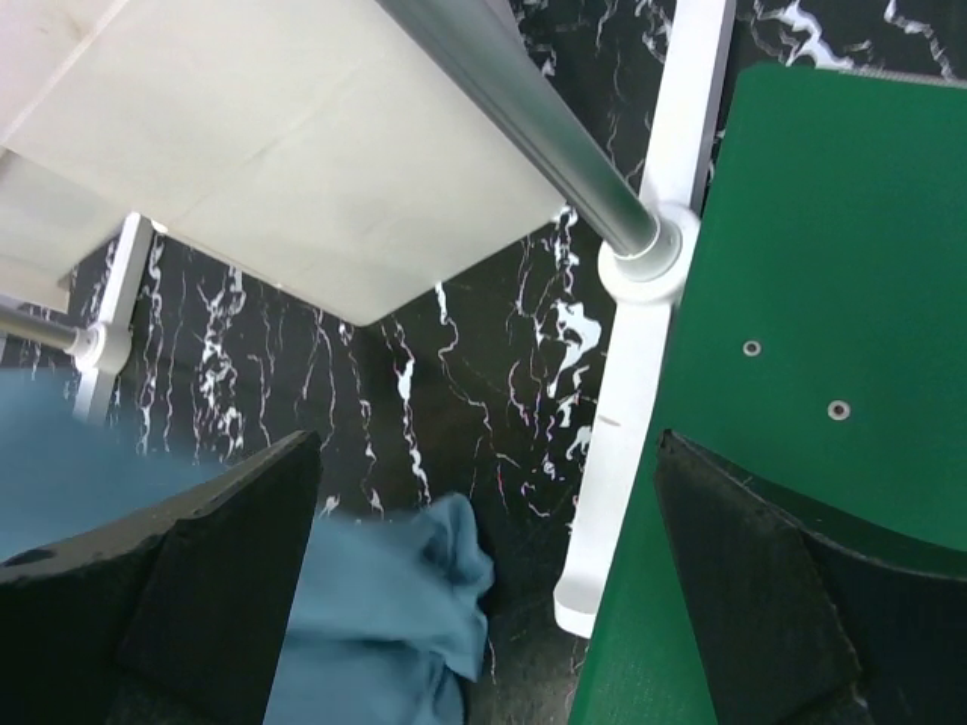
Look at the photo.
**Question:** gap between jaw tips and the green board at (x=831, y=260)?
A) 27 cm
B) 15 cm
**Answer:** B)

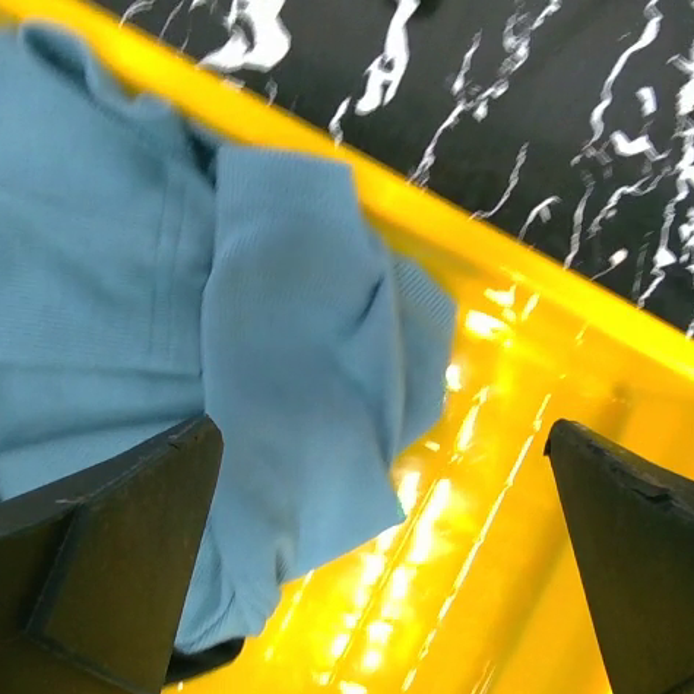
**Question:** gap between jaw tips and the glossy yellow bin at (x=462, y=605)?
A) 12 cm
B) 8 cm
**Answer:** A)

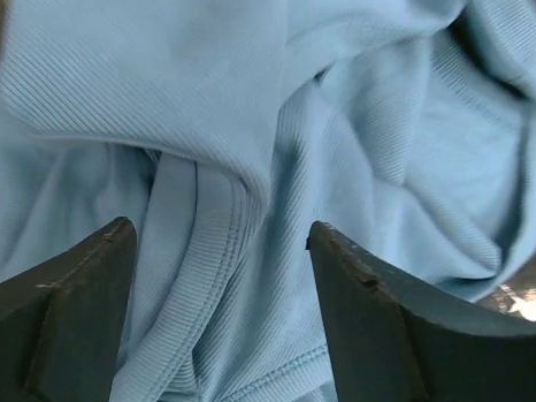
**Question:** gap between jaw tips and the cloth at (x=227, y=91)?
A) 3 cm
B) 5 cm
**Answer:** B)

